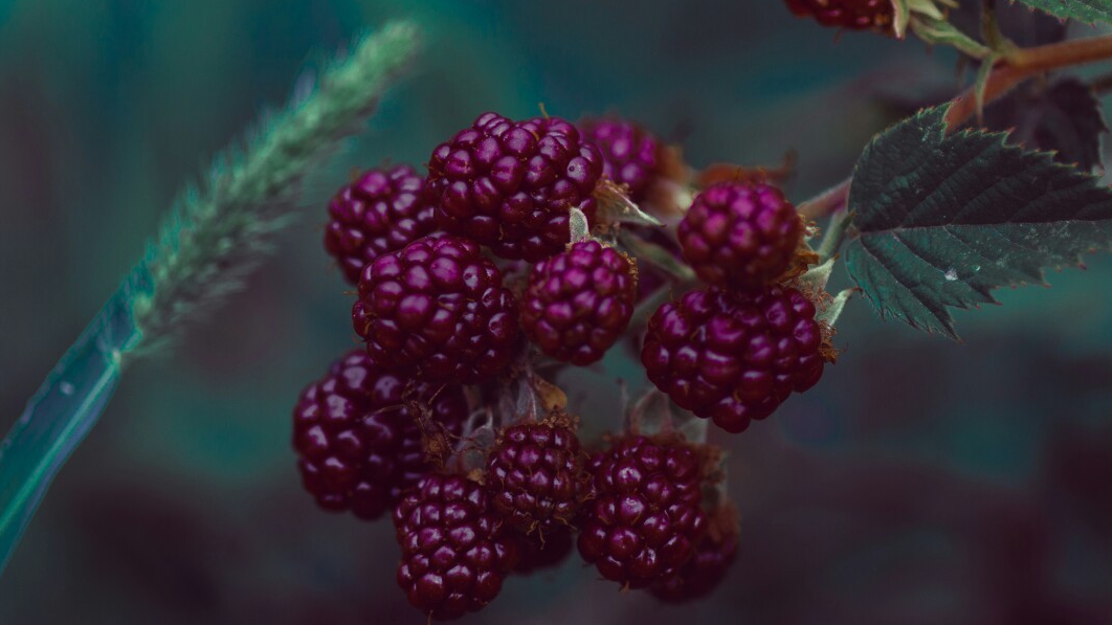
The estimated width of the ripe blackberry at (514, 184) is 1.9 cm.
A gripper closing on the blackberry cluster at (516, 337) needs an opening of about 5.7 cm.
